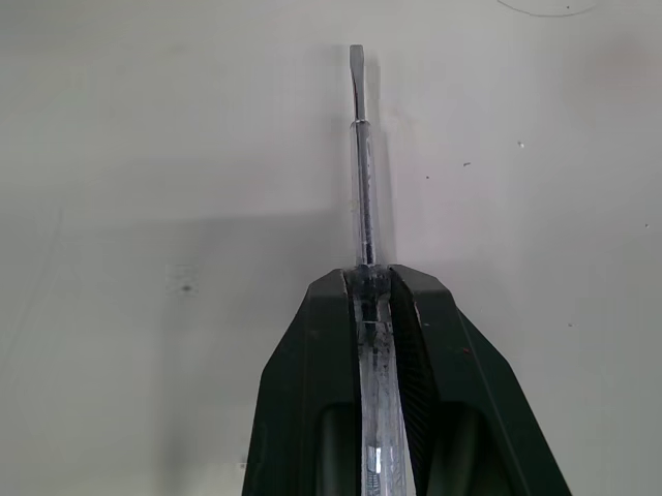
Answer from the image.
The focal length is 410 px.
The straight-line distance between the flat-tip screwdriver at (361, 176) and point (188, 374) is 7 centimeters.
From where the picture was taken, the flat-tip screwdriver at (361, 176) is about 11 centimeters away.
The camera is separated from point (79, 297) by 11 centimeters.
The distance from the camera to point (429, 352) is 6 centimeters.
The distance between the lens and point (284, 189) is 11 centimeters.
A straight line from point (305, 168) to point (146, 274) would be 5 centimeters long.
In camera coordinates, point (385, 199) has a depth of 11 centimeters.
